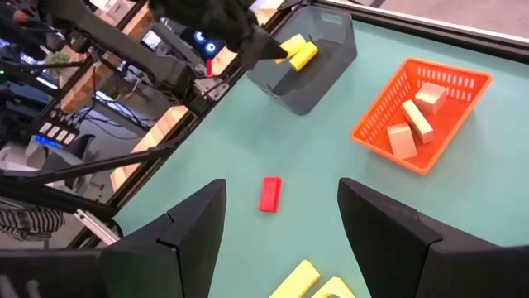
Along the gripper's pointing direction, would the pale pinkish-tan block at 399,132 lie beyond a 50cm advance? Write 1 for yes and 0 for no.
0
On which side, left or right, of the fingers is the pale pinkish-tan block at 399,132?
right
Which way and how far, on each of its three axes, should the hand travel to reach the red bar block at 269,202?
left: 0.0cm, down: 19.6cm, forward: 30.6cm
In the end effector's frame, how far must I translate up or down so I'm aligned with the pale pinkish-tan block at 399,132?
down: 5.8cm
